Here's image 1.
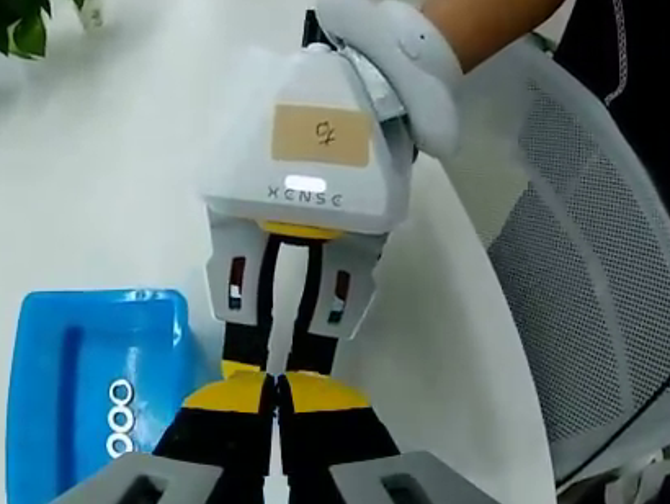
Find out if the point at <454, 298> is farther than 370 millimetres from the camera nope
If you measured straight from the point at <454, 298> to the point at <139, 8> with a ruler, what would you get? ~856 millimetres
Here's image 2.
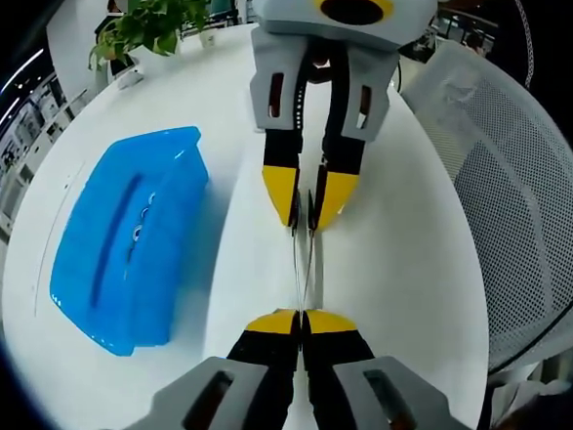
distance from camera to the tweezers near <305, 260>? ~140 millimetres
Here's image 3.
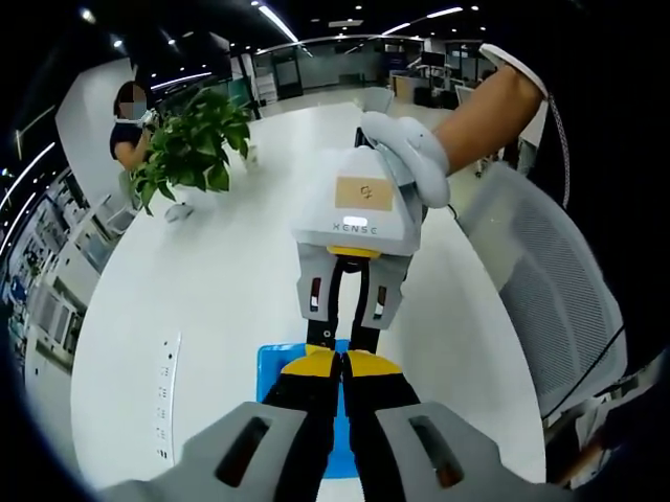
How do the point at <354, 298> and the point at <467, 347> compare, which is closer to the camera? the point at <467, 347>
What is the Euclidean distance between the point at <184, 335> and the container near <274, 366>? ~203 millimetres
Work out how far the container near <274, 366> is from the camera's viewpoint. ~259 millimetres
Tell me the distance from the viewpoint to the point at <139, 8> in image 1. ~558 millimetres
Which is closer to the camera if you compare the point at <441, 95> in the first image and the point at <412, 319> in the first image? the point at <441, 95> in the first image
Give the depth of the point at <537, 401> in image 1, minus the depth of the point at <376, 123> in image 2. 126 millimetres
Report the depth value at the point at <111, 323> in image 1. ~199 millimetres
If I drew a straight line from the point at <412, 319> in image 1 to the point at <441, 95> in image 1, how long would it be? ~200 millimetres
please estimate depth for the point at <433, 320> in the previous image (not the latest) ~107 millimetres
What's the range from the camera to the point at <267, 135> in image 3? ~1017 millimetres
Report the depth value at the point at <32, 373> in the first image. ~148 millimetres
